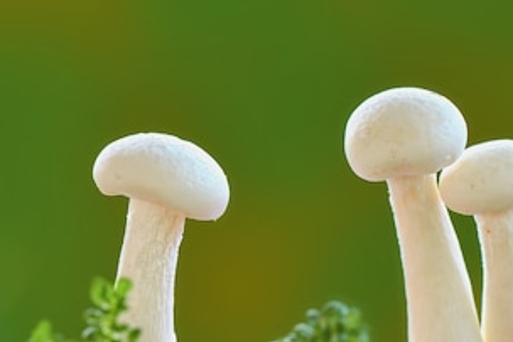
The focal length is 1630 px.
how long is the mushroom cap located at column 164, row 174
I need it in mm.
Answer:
About 17 mm
